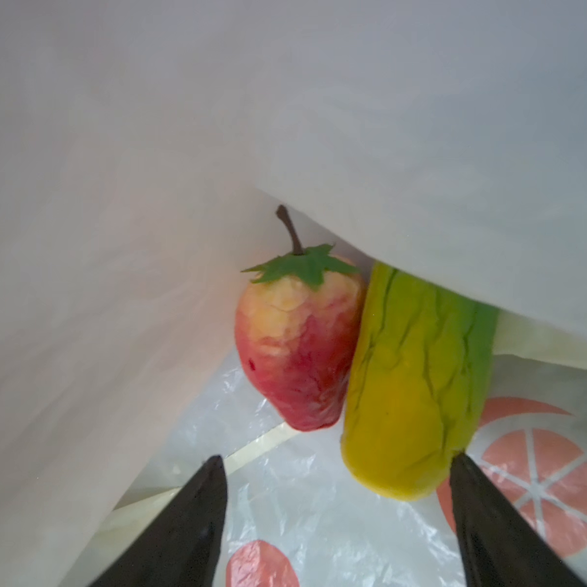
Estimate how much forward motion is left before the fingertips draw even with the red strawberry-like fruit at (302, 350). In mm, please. about 38 millimeters
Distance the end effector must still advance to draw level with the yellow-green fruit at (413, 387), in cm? about 2.2 centimeters
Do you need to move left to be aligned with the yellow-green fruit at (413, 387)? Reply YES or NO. NO
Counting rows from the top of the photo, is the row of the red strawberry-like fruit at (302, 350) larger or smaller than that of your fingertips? smaller
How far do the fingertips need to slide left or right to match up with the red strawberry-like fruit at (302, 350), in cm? left: 1.2 centimeters
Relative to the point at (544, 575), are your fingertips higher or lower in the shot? higher
